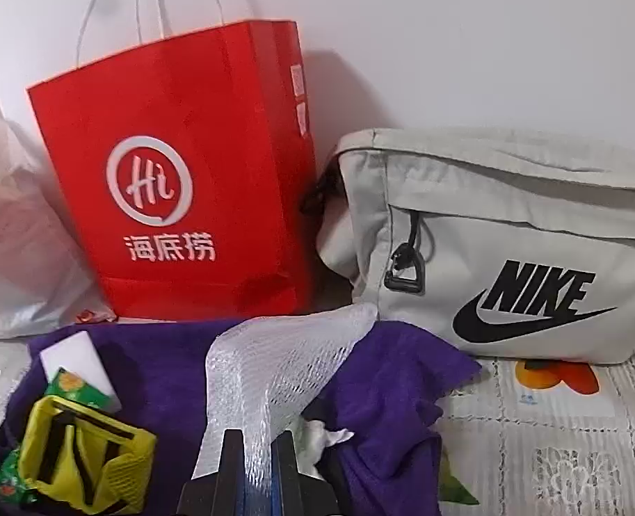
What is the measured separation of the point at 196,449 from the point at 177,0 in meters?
0.431

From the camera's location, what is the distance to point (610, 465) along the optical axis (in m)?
0.240

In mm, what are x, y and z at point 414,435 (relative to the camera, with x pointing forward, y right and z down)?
(238, 61, 104)

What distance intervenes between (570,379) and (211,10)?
48.4 cm

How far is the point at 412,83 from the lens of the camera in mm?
395

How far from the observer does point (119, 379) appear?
0.347 meters

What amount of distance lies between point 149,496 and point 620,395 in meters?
0.397

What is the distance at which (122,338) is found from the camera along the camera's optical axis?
364mm

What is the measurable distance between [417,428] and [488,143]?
0.222 m

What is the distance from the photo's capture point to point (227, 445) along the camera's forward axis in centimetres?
10.3

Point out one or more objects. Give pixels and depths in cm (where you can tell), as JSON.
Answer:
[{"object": "purple towel", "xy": [388, 417], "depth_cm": 28.1}, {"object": "white foam net", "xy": [284, 361]}]

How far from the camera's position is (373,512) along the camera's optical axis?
22.7 centimetres

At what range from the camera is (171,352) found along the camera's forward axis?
361 millimetres

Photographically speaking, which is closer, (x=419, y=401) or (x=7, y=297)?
(x=419, y=401)

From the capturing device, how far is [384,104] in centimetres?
41.0

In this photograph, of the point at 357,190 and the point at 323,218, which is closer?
the point at 357,190

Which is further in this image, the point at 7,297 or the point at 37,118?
the point at 7,297

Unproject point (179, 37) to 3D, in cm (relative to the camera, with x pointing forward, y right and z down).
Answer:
(28.3, -9.6, -17.2)
